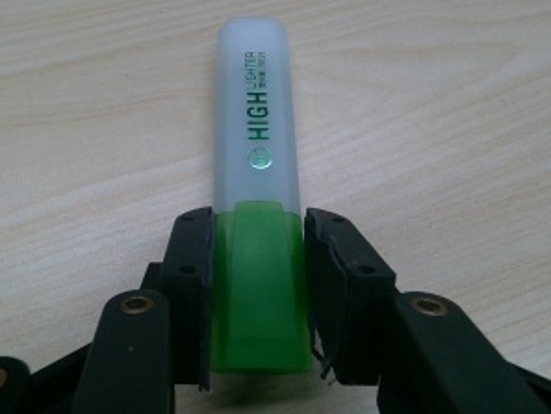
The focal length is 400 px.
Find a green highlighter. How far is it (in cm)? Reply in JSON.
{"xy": [260, 301], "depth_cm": 8.1}
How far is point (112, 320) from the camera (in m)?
0.067
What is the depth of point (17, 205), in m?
0.127
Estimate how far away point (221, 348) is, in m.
0.078
